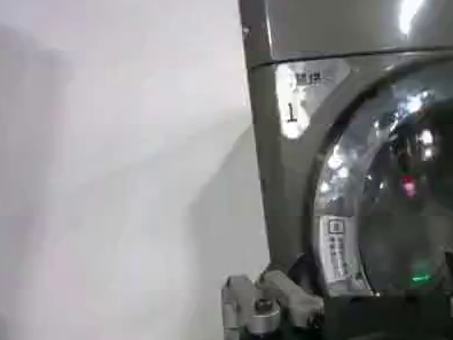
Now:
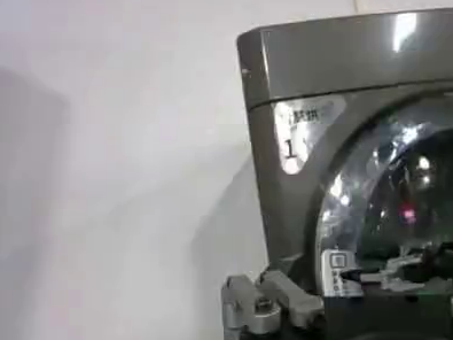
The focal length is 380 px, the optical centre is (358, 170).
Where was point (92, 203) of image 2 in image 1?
[90, 166]
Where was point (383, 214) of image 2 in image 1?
[382, 186]
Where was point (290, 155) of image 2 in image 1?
[291, 119]
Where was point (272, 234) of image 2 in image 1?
[270, 199]
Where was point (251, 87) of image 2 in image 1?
[252, 47]
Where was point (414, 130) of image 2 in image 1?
[418, 99]
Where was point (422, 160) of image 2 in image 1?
[425, 130]
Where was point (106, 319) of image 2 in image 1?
[103, 281]
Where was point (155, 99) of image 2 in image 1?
[154, 62]
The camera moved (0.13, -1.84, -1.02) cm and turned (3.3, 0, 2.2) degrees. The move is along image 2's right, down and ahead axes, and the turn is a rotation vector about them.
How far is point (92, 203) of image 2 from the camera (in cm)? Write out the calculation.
In image 1: (90, 166)
Lens distortion: small
With the camera's turn undone = (90, 166) rotated by (-3.3, 0, -2.2) degrees = (90, 198)
Parallax in y = 198 − 203 = -5 px, too small to triangulate
Depth ≈ 119.2 cm
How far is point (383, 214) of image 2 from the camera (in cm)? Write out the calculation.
In image 1: (382, 186)
Lens distortion: small
With the camera's turn undone = (382, 186) rotated by (-3.3, 0, -2.2) degrees = (383, 207)
Parallax in y = 207 − 214 = -7 px, too small to triangulate
Depth ≈ 62.8 cm
